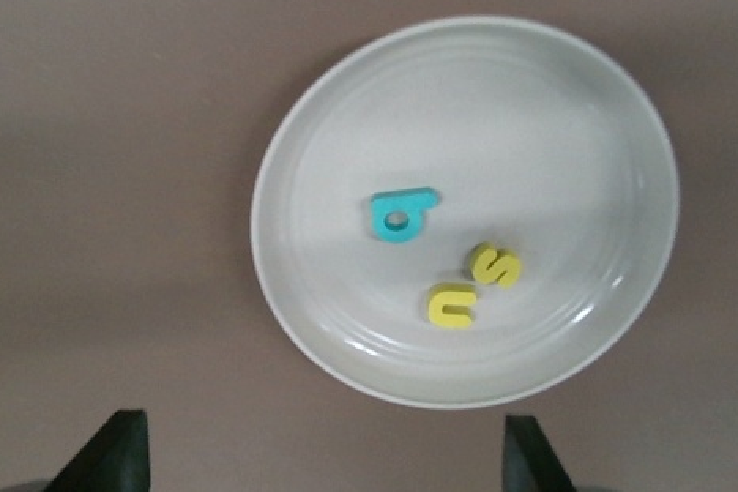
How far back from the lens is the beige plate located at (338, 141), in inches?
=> 11.2 inches
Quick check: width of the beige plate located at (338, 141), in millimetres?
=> 197 millimetres
